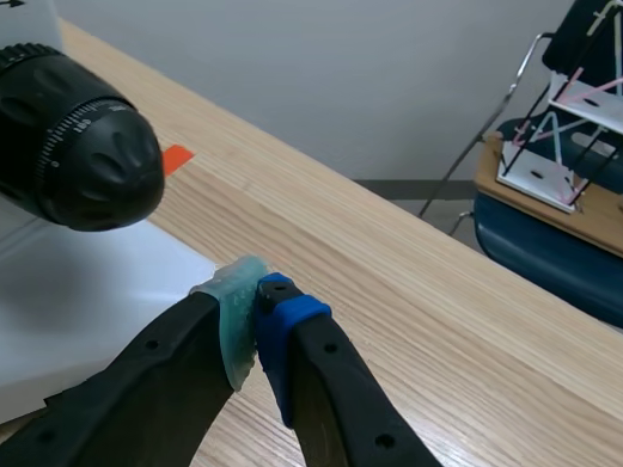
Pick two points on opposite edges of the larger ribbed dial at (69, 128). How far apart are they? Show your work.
Actual size ≈ 5.1 cm
Endpoints: (19, 206), (101, 80)
Size in the image = √((101 − 19)² + (206 − 80)²) = 150 px
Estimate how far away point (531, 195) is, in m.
0.916
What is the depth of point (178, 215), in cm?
32.6
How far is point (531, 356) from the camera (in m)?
0.314
